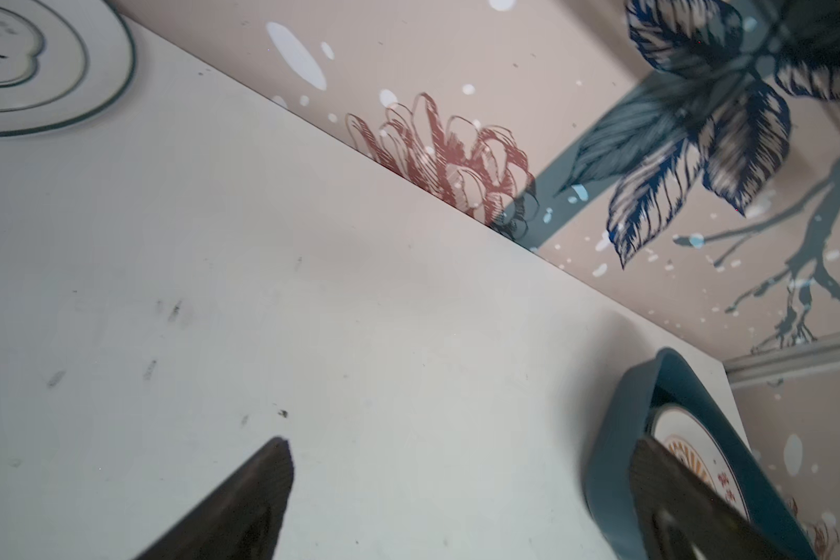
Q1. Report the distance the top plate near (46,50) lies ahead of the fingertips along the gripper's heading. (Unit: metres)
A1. Approx. 0.228 m.

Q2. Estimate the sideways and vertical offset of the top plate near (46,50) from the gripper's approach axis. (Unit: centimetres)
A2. Shift 29.1 cm left and 9.4 cm up.

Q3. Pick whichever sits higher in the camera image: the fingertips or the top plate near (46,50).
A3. The top plate near (46,50) is higher in the camera image.

